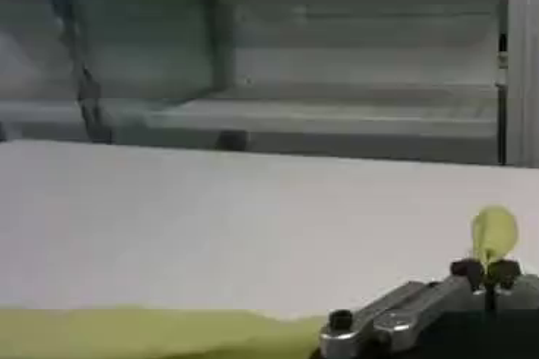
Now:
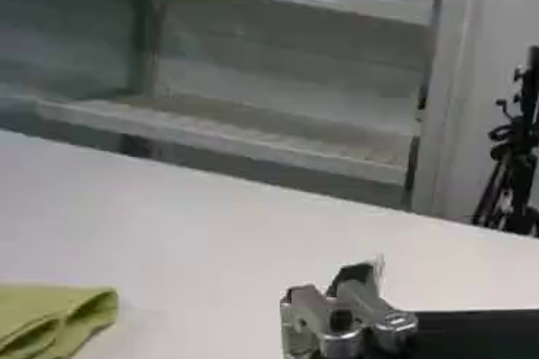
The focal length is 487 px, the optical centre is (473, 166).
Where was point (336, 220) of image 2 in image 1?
[445, 188]
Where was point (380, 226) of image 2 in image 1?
[492, 188]
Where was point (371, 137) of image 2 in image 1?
[451, 93]
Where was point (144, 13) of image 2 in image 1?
[214, 10]
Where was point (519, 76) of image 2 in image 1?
out of view
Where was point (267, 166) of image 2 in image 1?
[354, 139]
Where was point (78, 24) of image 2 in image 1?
[160, 32]
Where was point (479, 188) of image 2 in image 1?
out of view
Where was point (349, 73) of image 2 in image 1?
[417, 31]
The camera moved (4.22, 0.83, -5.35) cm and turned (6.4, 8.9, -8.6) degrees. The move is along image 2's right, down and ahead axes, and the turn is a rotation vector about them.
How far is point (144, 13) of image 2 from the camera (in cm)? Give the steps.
Same point in image 1: (214, 10)
Lens distortion: small
Without the rotation = (214, 10) rotated by (-6.4, -8.9, 8.6) degrees = (144, 11)
Disparity in y = 11 − 13 = -2 px, too small to triangulate
Estimated depth ≈ 142.6 cm
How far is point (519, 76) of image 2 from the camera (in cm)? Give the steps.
Same point in image 1: out of view, so can't triangulate
Estimated depth ≈ 121.4 cm
